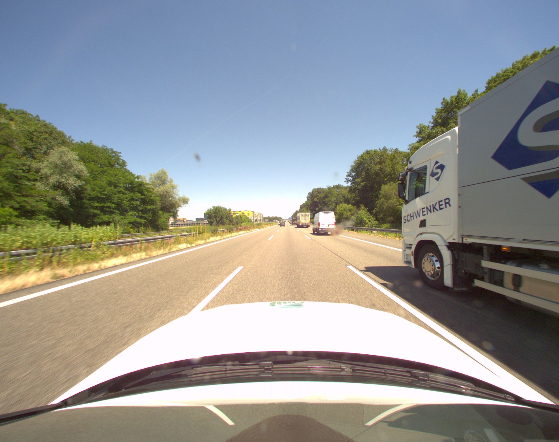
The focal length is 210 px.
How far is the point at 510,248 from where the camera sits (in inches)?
121

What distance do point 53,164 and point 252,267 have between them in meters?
41.7

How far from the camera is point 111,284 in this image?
5581 millimetres

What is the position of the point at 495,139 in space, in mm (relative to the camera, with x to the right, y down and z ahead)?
(3343, -1241, 3250)

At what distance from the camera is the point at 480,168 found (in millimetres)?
3541

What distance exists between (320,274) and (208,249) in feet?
29.3

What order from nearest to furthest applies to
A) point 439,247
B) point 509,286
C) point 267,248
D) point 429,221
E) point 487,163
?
point 509,286, point 487,163, point 439,247, point 429,221, point 267,248

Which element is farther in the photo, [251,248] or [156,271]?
[251,248]

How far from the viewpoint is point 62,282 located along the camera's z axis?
5.97 meters

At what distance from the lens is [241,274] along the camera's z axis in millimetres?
6427

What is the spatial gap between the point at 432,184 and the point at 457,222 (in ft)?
4.08

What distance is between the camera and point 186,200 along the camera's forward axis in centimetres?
6247

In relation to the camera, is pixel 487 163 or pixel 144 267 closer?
pixel 487 163

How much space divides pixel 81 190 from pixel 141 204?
9749 mm

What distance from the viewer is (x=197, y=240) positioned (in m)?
17.9

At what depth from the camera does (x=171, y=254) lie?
11.1m

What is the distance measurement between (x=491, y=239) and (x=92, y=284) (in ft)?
28.5

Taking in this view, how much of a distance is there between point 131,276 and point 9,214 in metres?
28.8

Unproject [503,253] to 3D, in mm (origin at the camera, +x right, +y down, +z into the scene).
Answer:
(3393, 483, 3184)

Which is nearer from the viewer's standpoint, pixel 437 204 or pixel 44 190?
pixel 437 204

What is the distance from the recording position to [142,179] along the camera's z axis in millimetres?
53999

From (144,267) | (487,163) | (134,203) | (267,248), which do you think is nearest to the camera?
(487,163)

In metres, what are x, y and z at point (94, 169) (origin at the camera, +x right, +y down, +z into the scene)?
(-34.78, -9.50, 41.02)
